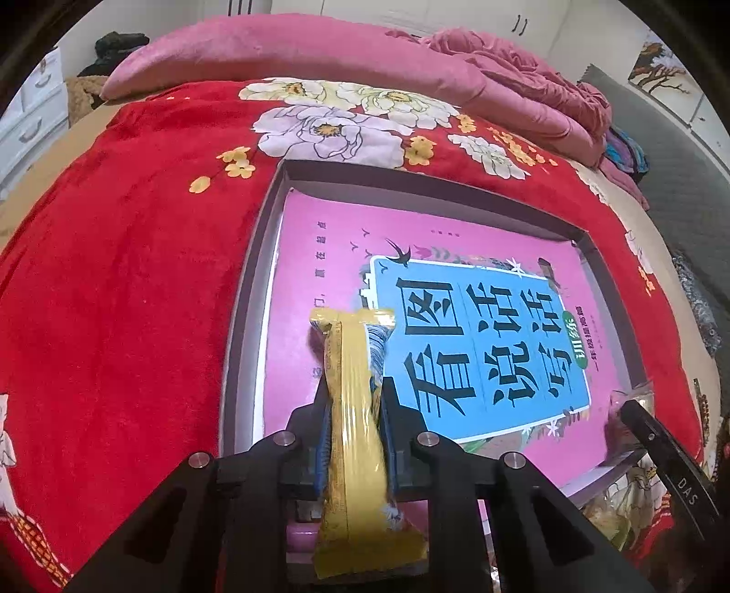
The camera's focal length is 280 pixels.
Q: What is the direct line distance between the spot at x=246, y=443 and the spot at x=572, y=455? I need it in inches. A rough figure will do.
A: The vector from the spot at x=246, y=443 to the spot at x=572, y=455 has a length of 8 inches.
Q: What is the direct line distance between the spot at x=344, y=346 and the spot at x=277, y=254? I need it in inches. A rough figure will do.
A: The vector from the spot at x=344, y=346 to the spot at x=277, y=254 has a length of 3 inches.
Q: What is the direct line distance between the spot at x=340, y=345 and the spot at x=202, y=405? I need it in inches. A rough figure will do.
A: The vector from the spot at x=340, y=345 to the spot at x=202, y=405 has a length of 3 inches.
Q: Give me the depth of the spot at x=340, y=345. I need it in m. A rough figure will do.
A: Relative to the camera, the spot at x=340, y=345 sits at a depth of 0.11 metres.
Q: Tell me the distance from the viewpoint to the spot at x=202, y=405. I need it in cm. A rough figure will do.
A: Relative to the camera, the spot at x=202, y=405 sits at a depth of 11 centimetres.
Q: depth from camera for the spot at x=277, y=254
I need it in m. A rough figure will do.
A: The distance between the lens and the spot at x=277, y=254 is 0.16 metres.
